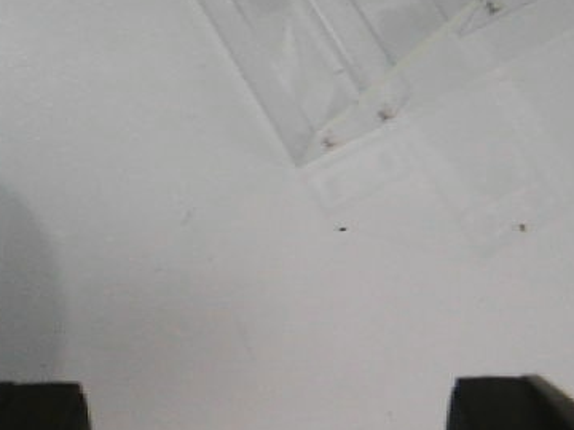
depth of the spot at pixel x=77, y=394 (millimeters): 109
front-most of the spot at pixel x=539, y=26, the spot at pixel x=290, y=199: spot at pixel x=290, y=199
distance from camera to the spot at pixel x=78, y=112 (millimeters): 357
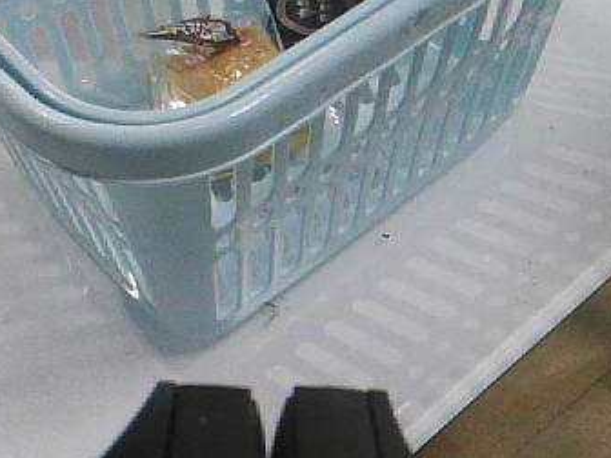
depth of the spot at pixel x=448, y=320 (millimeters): 447
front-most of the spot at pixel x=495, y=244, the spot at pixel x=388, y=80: spot at pixel x=388, y=80
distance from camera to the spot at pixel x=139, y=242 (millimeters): 360
